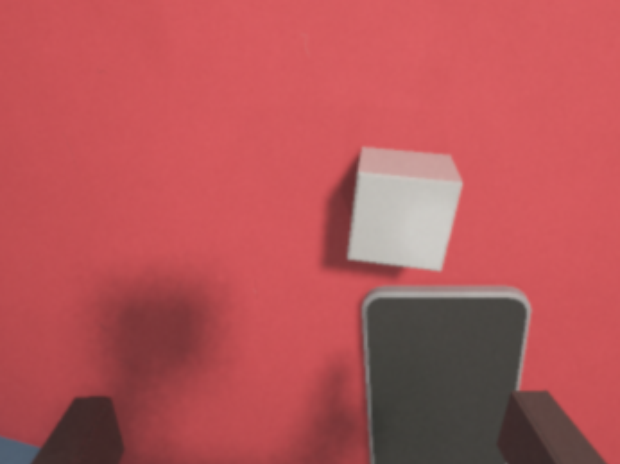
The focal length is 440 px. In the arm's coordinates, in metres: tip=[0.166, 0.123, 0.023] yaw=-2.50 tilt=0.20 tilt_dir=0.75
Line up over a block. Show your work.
Block: pixel (404, 208)
Spot straight below the gripper: (348, 211)
Offset right in the picture ≈ 0.021 m
Offset up in the picture ≈ 0.017 m
Picture right, in the arm's axes = (cos(yaw), sin(yaw)) = (cos(-2.50), sin(-2.50)) = (-0.801, -0.598)
Picture up, in the arm's axes = (-sin(yaw), cos(yaw)) = (0.598, -0.801)
Move = offset right · picture right + offset up · picture up = 0.021 · (-0.801, -0.598) + 0.017 · (0.598, -0.801) = (-0.007, -0.026) m
Goal = tip + move = (0.166, 0.123) + (-0.007, -0.026) = (0.159, 0.097) m
Distance to move = √((-0.007)² + (-0.026)²) = 0.027 m
Lined up before the move (within 0.02 m)? 0.027 ≥ 0.02, so no
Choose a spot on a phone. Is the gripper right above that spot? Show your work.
Phone: pixel (441, 391)
Spot straight below the gripper: (348, 211)
Offset right in the picture ≈ 0.052 m
Offset up in the picture ≈ -0.094 m
Picture right, in the arm's axes = (cos(yaw), sin(yaw)) = (cos(-2.50), sin(-2.50)) = (-0.801, -0.598)
Picture up, in the arm's axes = (-sin(yaw), cos(yaw)) = (0.598, -0.801)
Move = offset right · picture right + offset up · picture up = 0.052 · (-0.801, -0.598) + (-0.094) · (0.598, -0.801) = (-0.098, 0.044) m
Goal = tip + move = (0.166, 0.123) + (-0.098, 0.044) = (0.068, 0.167) m
Distance to move = √((-0.098)² + 0.044²) = 0.107 m
Lined up (within 0.02 m)? 0.107 ≥ 0.02, so no
